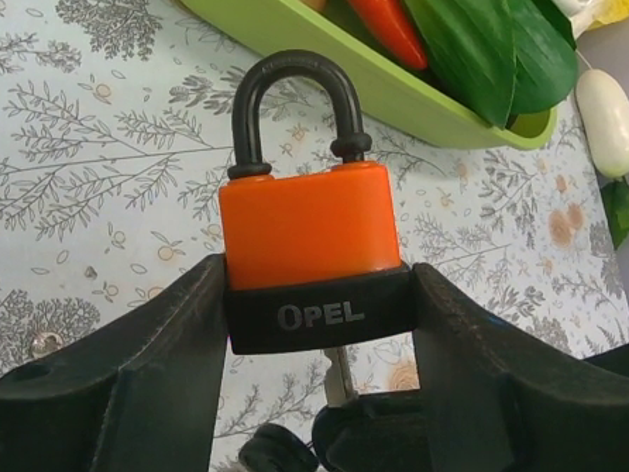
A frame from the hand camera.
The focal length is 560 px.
- 3D distance between the spot at (282, 65) and the spot at (78, 109): 200 millimetres
- depth order the spot at (81, 462) vs the spot at (162, 378) - farther: the spot at (162, 378)
- direct distance the spot at (81, 462)–the spot at (274, 462): 117 millimetres
- measured depth of the spot at (78, 109): 294 millimetres
- camera range to the spot at (282, 65): 135 millimetres
